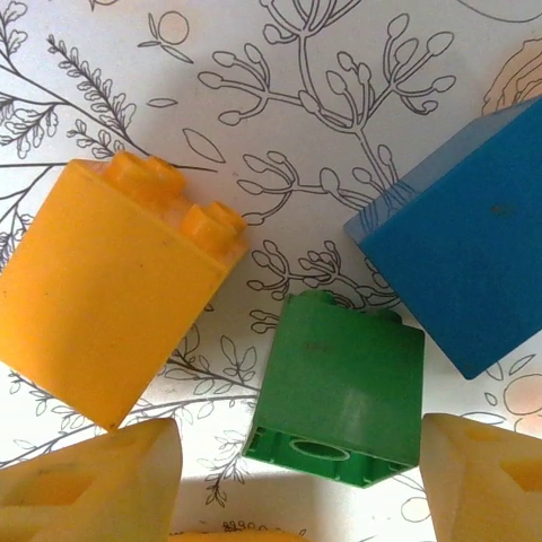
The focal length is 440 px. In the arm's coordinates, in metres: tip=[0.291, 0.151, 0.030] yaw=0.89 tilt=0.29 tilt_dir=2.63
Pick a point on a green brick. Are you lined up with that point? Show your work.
Green brick: pixel (338, 384)
Going straight down, the gripper lands at: (301, 435)
Gap right in the picture ≈ 0.008 m
Gap up in the picture ≈ 0.014 m
Picture right, in the arm's axes = (cos(yaw), sin(yaw)) = (cos(0.89), sin(0.89)) = (0.629, 0.777)
Picture up, in the arm's axes = (-sin(yaw), cos(yaw)) = (-0.777, 0.629)
Move = gap right * picture right + gap up * picture up = 0.008 * (0.629, 0.777) + 0.014 * (-0.777, 0.629) = (-0.006, 0.015) m
Target = tip + move = (0.291, 0.151) + (-0.006, 0.015) = (0.285, 0.166) m
Distance to move = sqrt((-0.006)^2 + 0.015^2) = 0.016 m
Lined up (within 0.02 m)? 0.016 < 0.02, so yes
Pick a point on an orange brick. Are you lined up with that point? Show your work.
Orange brick: pixel (101, 299)
Going straight down, the gripper lands at: (301, 435)
Gap right in the picture ≈ -0.033 m
Gap up in the picture ≈ 0.033 m
Picture right, in the arm's axes = (cos(yaw), sin(yaw)) = (cos(0.89), sin(0.89)) = (0.629, 0.777)
Picture up, in the arm's axes = (-sin(yaw), cos(yaw)) = (-0.777, 0.629)
Move = gap right * picture right + gap up * picture up = -0.033 * (0.629, 0.777) + 0.033 * (-0.777, 0.629) = (-0.046, -0.005) m
Target = tip + move = (0.291, 0.151) + (-0.046, -0.005) = (0.245, 0.146) m
Distance to move = sqrt((-0.046)^2 + (-0.005)^2) = 0.046 m
Lined up (within 0.02 m)? 0.046 >= 0.02, so no
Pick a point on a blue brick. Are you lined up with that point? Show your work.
Blue brick: pixel (506, 232)
Going straight down, the gripper lands at: (301, 435)
Gap right in the picture ≈ 0.034 m
Gap up in the picture ≈ 0.043 m
Picture right, in the arm's axes = (cos(yaw), sin(yaw)) = (cos(0.89), sin(0.89)) = (0.629, 0.777)
Picture up, in the arm's axes = (-sin(yaw), cos(yaw)) = (-0.777, 0.629)
Move = gap right * picture right + gap up * picture up = 0.034 * (0.629, 0.777) + 0.043 * (-0.777, 0.629) = (-0.012, 0.053) m
Target = tip + move = (0.291, 0.151) + (-0.012, 0.053) = (0.279, 0.204) m
Distance to move = sqrt((-0.012)^2 + 0.053^2) = 0.054 m
Lined up (within 0.02 m)? 0.054 >= 0.02, so no
